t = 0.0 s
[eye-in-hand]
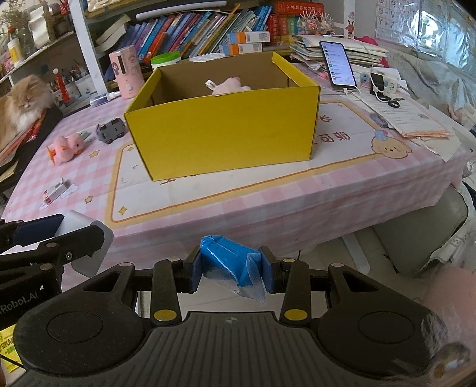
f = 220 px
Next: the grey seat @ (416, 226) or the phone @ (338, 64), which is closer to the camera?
The phone.
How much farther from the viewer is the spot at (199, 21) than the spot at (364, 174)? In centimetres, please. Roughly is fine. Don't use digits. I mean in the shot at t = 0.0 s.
Thirty centimetres.
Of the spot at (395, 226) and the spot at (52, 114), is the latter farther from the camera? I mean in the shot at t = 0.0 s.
Nope.
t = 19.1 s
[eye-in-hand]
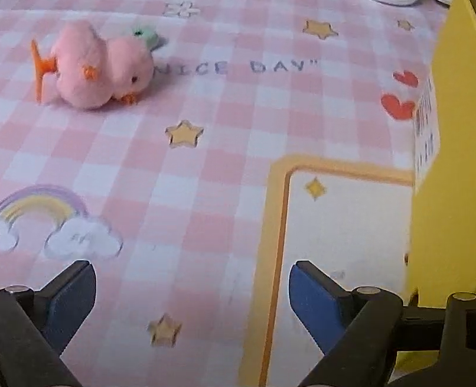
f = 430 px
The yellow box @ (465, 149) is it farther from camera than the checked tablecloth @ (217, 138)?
Nope.
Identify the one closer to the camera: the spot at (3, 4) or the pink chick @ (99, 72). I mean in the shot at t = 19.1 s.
The pink chick @ (99, 72).
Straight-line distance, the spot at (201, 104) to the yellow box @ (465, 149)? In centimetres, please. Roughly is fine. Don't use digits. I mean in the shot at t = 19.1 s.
Nineteen centimetres.
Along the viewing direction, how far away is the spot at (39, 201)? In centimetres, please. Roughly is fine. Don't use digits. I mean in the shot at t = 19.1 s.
Twenty-six centimetres.
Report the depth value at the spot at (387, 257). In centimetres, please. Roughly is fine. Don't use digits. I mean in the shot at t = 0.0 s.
Eighty-eight centimetres.
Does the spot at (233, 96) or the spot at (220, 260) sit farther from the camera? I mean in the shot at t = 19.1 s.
The spot at (233, 96).
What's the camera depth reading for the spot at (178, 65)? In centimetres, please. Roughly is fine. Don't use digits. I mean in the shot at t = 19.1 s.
Thirty-five centimetres.
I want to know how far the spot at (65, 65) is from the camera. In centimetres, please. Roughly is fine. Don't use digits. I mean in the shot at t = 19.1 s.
Twenty-eight centimetres.
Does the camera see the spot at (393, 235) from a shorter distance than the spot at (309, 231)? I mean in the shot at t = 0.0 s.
Nope.
